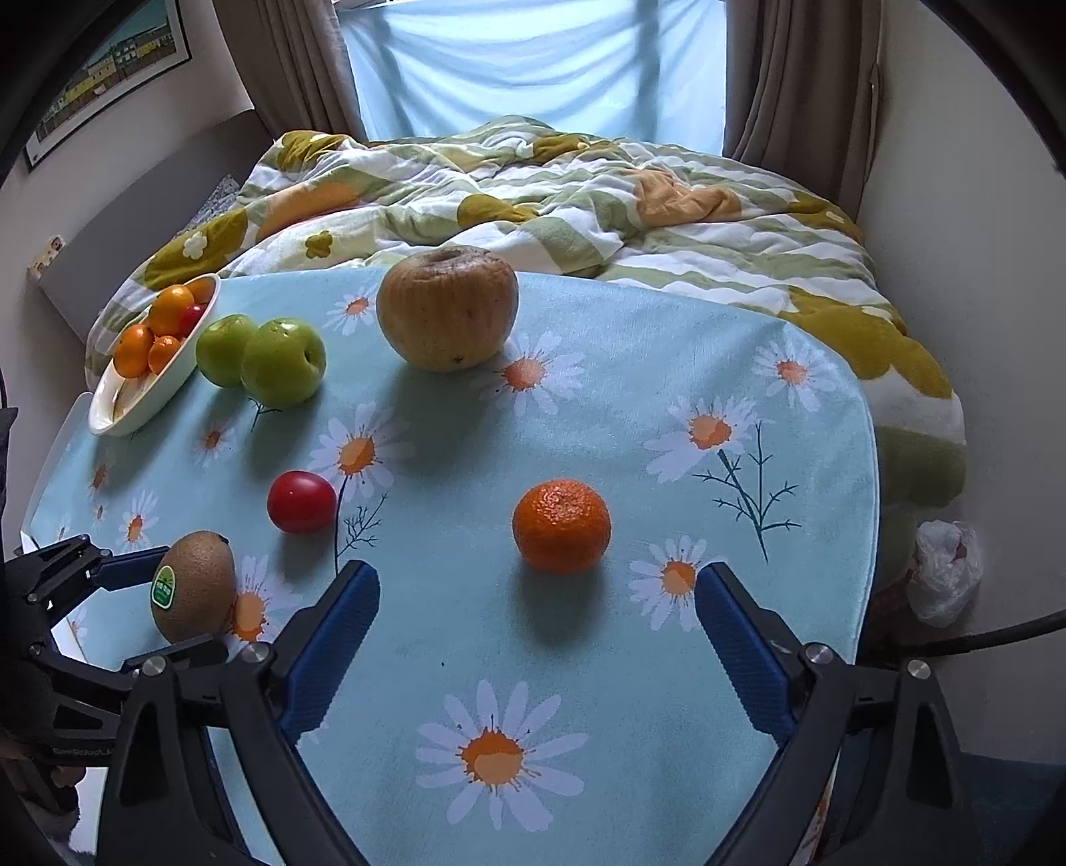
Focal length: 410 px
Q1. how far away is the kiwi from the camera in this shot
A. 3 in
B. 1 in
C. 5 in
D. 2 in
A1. C

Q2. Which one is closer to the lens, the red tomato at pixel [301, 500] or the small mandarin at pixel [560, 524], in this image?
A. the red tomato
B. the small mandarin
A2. B

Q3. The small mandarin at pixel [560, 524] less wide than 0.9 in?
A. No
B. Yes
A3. A

